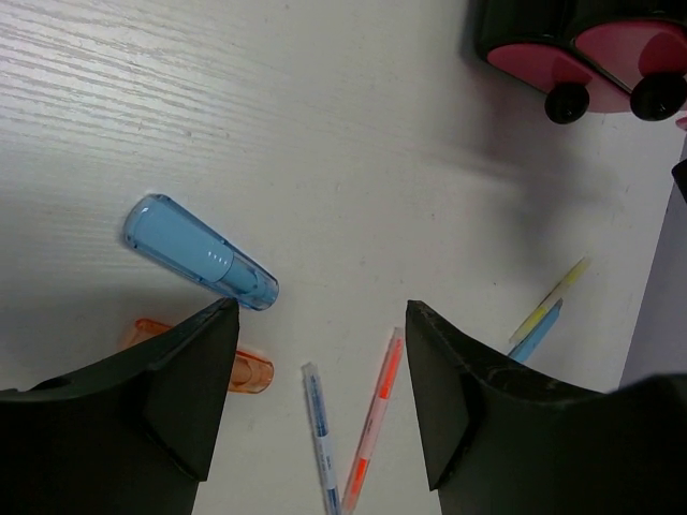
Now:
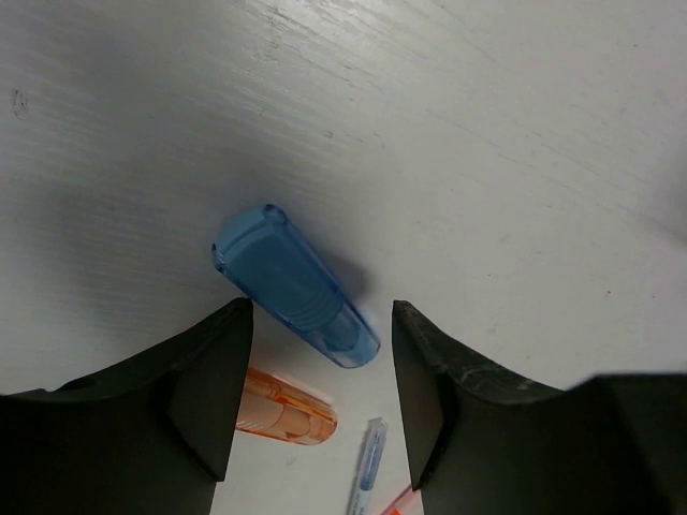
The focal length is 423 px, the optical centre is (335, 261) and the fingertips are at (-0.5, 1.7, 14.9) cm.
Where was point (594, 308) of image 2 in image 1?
[428, 230]
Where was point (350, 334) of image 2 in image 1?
[249, 277]
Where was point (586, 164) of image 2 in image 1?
[367, 124]
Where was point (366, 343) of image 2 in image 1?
[267, 284]
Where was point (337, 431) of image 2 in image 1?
[276, 375]
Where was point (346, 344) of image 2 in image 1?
[250, 287]
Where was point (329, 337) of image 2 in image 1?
[233, 283]
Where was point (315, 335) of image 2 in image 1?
[221, 283]
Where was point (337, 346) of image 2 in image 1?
[243, 289]
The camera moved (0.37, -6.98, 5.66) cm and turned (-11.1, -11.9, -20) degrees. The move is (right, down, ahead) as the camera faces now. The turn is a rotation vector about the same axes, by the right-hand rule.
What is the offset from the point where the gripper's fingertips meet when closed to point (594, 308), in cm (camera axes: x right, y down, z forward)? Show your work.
Match in image 1: (428, 230)
Lens distortion: small
With the camera's turn undone = (428, 230) rotated by (11.1, 11.9, 20) degrees = (549, 195)
Shift in y = 195 − 308 = -113 px
Pixels from centre = 195 − 261 = -66 px
Depth = (focal length × move down − pixels from centre × move ahead) ÷ shift = (423 × (-6.98) − (-66) × 5.66) ÷ (-113) = (-2952.54 − (-373.56)) ÷ (-113) = -2578.98 ÷ (-113) = 22.8 cm
Right of the camera ≈ 14.1 cm
Down from the camera ≈ 2.6 cm
From the fingertips = (right, down, depth) − fingertips = (14.1, 2.6, 22.8) − (-0.5, 1.7, 14.9) = (14.6, 0.9, 7.9) cm
If I closed now, would that point be between the fingertips? no
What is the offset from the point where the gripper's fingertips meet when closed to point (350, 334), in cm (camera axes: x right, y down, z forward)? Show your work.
Match in image 1: (249, 277)
Lens distortion: small
With the camera's turn undone = (249, 277) rotated by (11.1, 11.9, 20) degrees = (350, 181)
Shift in y = 181 − 334 = -153 px
Pixels from centre = 181 − 261 = -80 px
Depth = (focal length × move down − pixels from centre × move ahead) ÷ shift = (423 × (-6.98) − (-80) × 5.66) ÷ (-153) = (-2952.54 − (-452.8)) ÷ (-153) = -2499.74 ÷ (-153) = 16.3 cm
Right of the camera = (x − centre x) × depth ÷ focal length = (350 − 335) × 16.3 ÷ 423 = 0.6 cm
Down from the camera = (y − centre y) × depth ÷ focal length = (334 − 261) × 16.3 ÷ 423 = 2.8 cm
From the fingertips = (right, down, depth) − fingertips = (0.6, 2.8, 16.3) − (-0.5, 1.7, 14.9) = (1.1, 1.1, 1.4) cm
If I closed now, would that point be between the fingertips? maybe
